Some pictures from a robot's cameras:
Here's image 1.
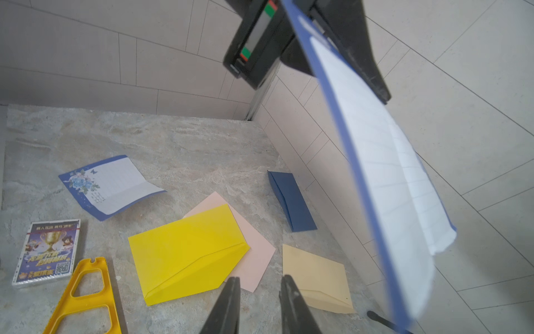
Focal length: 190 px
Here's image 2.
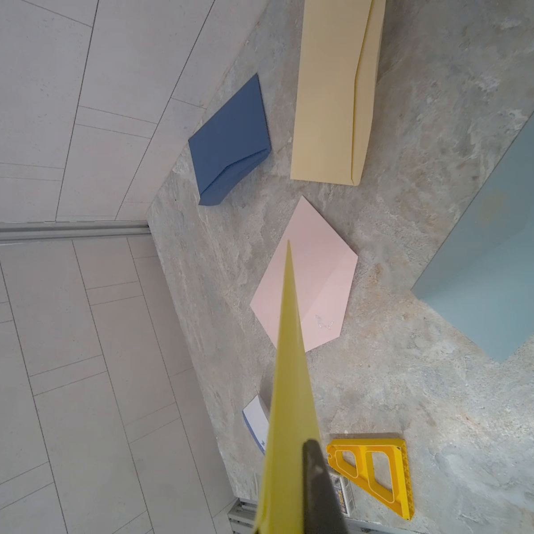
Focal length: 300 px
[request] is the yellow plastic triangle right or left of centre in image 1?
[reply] left
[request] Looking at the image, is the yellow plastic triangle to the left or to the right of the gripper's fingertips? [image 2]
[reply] right
